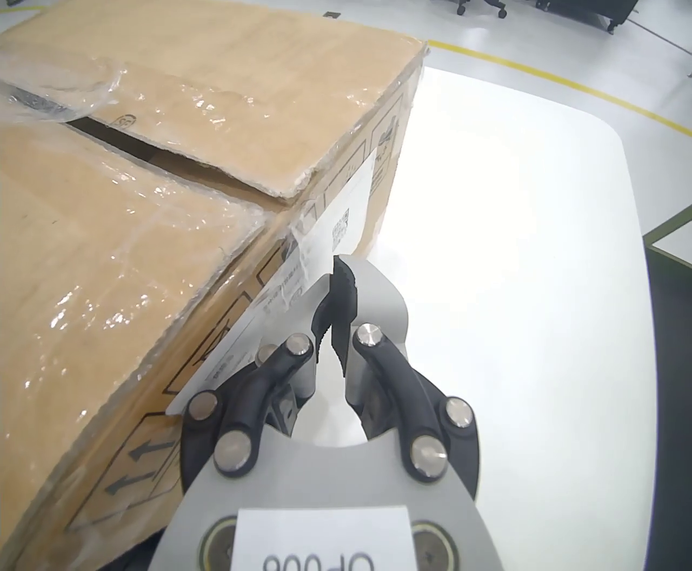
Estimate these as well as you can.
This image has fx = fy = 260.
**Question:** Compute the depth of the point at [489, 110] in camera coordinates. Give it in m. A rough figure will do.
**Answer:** 0.35 m

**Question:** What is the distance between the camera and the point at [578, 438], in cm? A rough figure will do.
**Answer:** 18 cm

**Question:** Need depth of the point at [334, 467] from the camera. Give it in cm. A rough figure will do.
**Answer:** 6 cm

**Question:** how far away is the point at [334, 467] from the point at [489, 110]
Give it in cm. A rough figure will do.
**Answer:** 47 cm

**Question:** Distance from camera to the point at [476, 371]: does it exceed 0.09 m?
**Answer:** yes

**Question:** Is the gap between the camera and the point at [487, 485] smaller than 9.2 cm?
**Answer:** no

